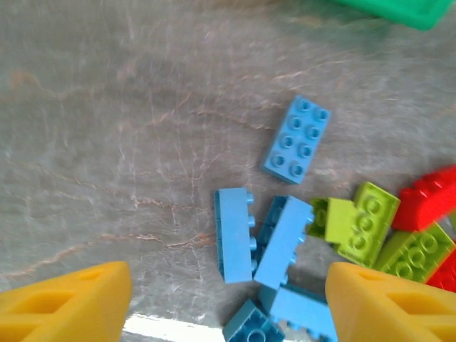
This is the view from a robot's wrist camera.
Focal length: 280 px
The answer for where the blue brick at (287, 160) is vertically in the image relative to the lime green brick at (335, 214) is up.
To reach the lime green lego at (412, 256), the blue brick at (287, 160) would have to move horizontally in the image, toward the right.
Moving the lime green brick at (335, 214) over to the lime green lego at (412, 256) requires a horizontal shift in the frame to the right.
